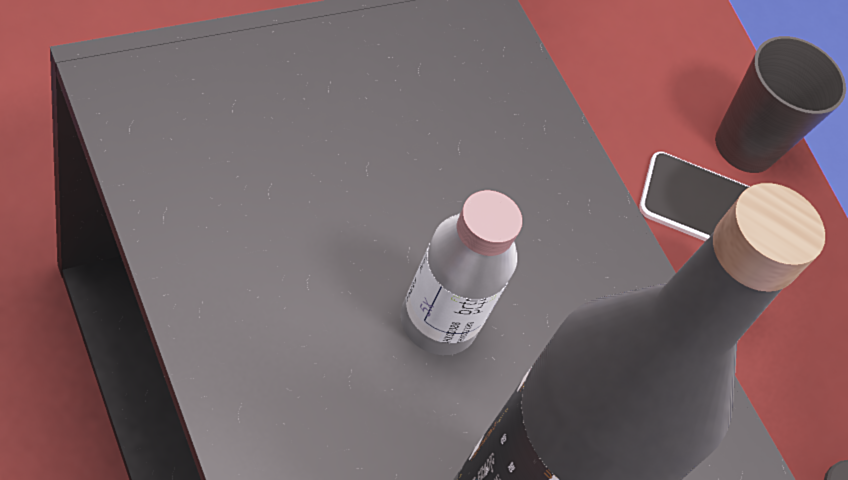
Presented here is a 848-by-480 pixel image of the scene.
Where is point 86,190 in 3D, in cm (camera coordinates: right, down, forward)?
(-23.3, -3.4, 84.3)

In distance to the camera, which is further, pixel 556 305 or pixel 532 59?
pixel 532 59

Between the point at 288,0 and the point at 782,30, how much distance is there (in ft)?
5.734

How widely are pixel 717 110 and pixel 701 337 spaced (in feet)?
2.649

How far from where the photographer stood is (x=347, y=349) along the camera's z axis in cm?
66.4

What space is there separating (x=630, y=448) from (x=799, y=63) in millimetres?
756

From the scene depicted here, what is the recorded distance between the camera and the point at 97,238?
0.902 metres

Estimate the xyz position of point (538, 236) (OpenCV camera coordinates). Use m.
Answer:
(0.069, -0.002, 0.734)

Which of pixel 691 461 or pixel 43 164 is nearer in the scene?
pixel 691 461

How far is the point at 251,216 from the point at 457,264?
0.146m

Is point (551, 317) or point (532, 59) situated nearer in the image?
point (551, 317)

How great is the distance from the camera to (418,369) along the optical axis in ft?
2.189

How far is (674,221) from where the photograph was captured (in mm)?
1087

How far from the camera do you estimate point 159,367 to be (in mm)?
896

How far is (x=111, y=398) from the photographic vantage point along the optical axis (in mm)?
875

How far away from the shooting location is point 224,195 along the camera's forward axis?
0.697 m

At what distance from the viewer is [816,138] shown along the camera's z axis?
246.8 cm
